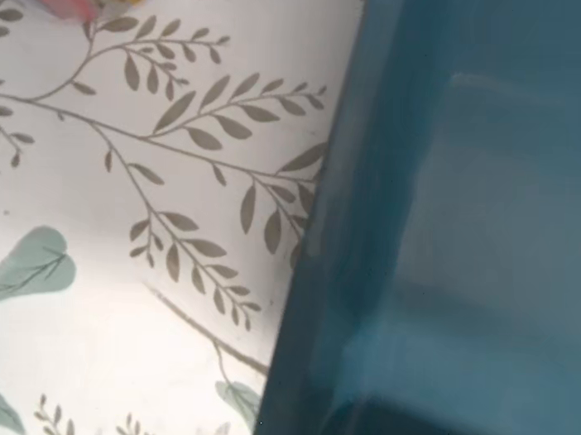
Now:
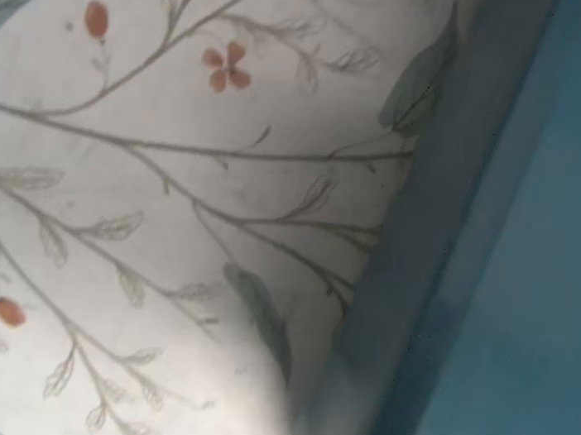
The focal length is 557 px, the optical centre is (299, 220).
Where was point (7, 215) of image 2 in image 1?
out of view
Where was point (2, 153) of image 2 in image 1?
out of view
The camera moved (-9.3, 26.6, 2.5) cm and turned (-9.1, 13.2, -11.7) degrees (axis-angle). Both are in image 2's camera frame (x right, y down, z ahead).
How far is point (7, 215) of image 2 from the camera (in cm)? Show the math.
Same point in image 1: out of view, so can't triangulate
Estimated depth ≈ 13.8 cm
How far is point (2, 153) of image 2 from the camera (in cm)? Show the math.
Same point in image 1: out of view, so can't triangulate
Estimated depth ≈ 13.7 cm
